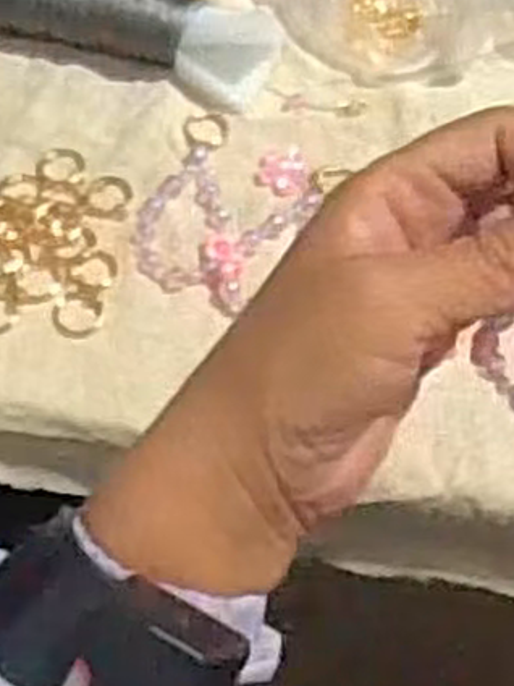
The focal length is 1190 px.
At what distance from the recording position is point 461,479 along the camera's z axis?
49.1 centimetres

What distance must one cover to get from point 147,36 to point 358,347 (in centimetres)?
32.4

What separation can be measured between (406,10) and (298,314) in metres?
0.352

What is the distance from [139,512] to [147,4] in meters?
0.329

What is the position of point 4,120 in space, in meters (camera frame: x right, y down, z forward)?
(-0.123, -0.108, 0.572)

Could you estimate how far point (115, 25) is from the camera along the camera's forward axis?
1.872 ft

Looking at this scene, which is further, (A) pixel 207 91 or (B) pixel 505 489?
(A) pixel 207 91

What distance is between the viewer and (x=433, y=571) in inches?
21.03

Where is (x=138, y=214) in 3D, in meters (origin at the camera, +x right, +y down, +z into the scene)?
(-0.055, -0.059, 0.543)

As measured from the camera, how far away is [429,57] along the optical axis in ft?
1.951

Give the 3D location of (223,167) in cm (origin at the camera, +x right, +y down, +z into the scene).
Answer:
(-1.6, -8.3, 56.0)

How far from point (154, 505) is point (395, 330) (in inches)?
3.02

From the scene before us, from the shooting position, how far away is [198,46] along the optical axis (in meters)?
0.571

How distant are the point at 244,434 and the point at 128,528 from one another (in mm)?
39

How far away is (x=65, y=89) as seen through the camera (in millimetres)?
582

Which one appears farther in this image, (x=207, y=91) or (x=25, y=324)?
(x=207, y=91)

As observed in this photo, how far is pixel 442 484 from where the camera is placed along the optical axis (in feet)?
1.612

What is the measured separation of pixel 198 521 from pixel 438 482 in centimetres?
20.6

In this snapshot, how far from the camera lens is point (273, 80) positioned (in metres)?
0.585

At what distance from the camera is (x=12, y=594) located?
315 millimetres
